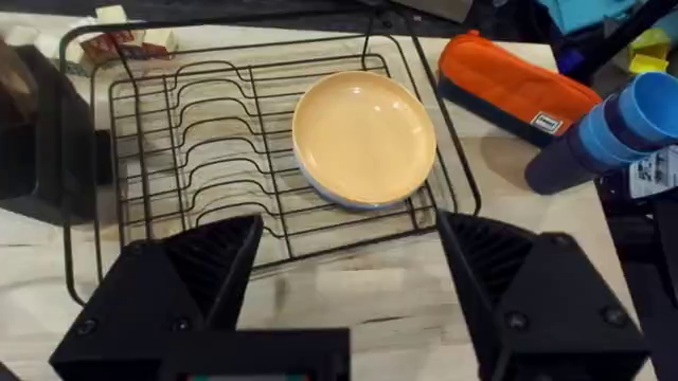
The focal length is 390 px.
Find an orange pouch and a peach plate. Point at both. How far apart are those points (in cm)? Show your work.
Orange pouch: at (523, 96), depth ≈ 52.2 cm
Peach plate: at (363, 132), depth ≈ 48.5 cm
Offset across the image ≈ 22.4 cm
Depth offset = 52.2 − 48.5 = 3.7 cm
Distance = √(offset across the image² + depth offset²) = √(22.4² + 3.7²) = 22.7 cm
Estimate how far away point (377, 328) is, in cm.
44.5
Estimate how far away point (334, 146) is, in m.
0.471
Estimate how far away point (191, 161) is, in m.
0.480
